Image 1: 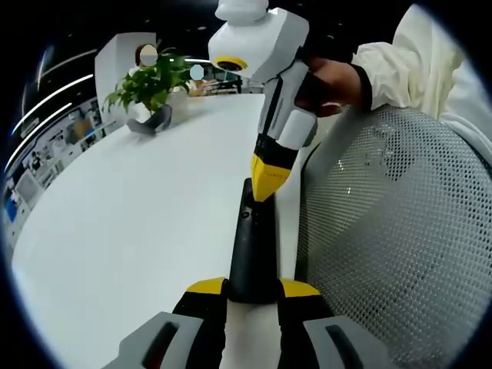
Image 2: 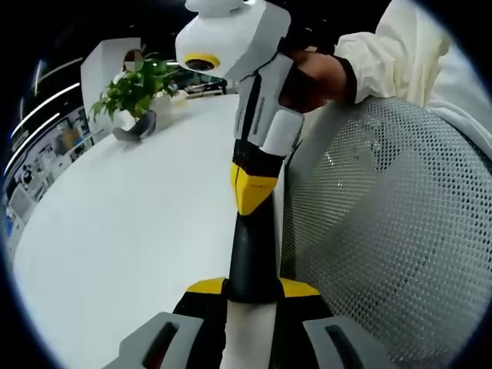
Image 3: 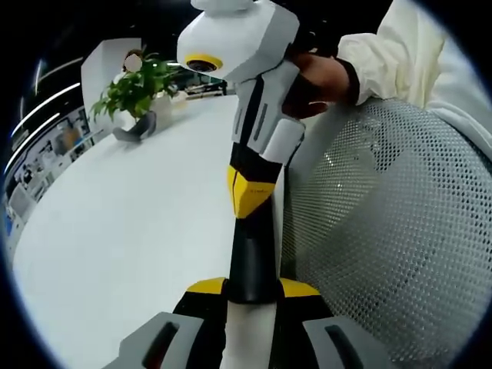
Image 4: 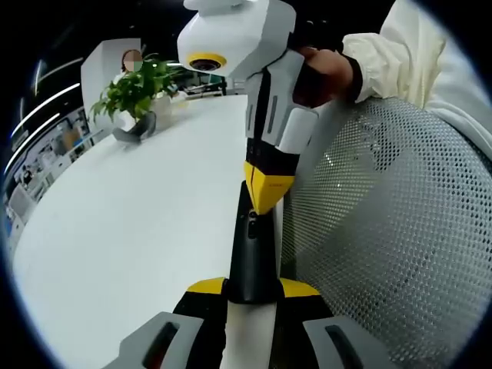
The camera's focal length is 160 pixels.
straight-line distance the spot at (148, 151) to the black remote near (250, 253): 15.3 inches
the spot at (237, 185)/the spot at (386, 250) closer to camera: the spot at (386, 250)
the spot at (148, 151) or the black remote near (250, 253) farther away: the spot at (148, 151)
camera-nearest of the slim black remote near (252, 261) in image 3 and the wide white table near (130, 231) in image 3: the slim black remote
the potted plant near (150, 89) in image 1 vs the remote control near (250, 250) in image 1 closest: the remote control
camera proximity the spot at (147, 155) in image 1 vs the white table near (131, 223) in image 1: the white table near (131, 223) in image 1
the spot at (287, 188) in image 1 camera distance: 8.9 inches
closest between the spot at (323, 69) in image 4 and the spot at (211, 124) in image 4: the spot at (323, 69) in image 4
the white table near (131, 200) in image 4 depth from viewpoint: 8.4 inches
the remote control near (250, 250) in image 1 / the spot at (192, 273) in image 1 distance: 2.4 inches
